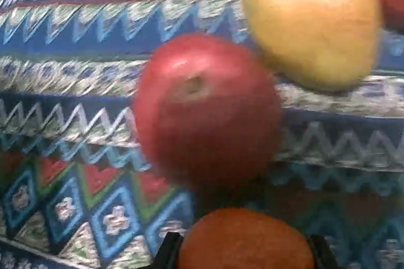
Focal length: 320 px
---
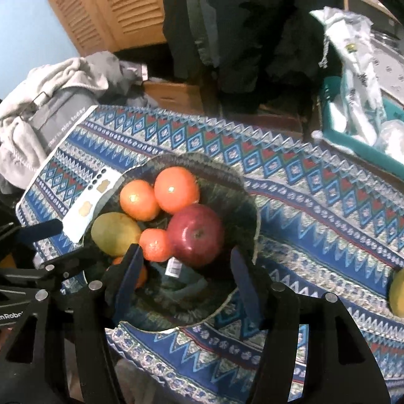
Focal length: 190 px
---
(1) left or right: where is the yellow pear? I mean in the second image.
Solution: left
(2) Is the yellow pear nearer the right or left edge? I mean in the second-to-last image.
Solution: right
